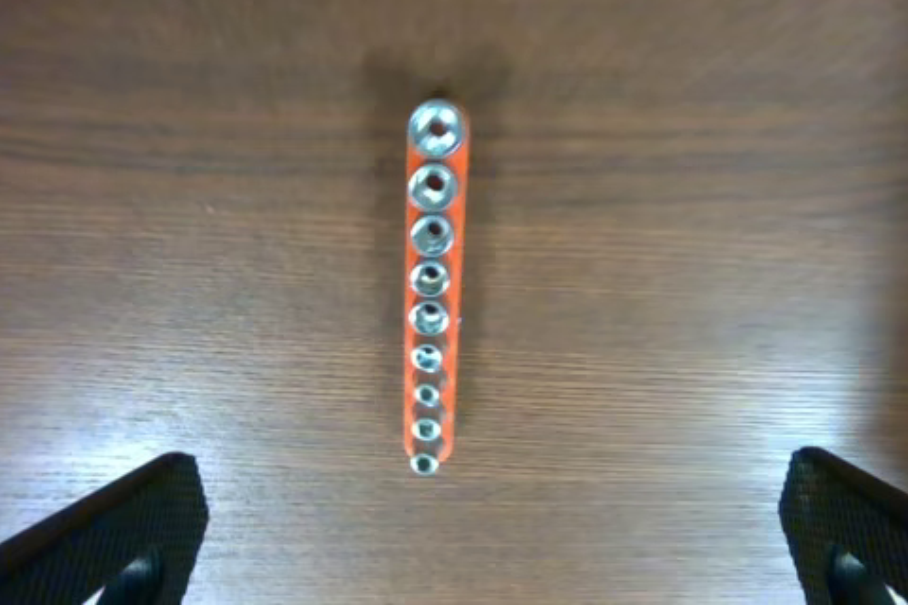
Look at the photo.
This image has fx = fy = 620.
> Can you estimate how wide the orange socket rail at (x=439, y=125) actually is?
1.7cm
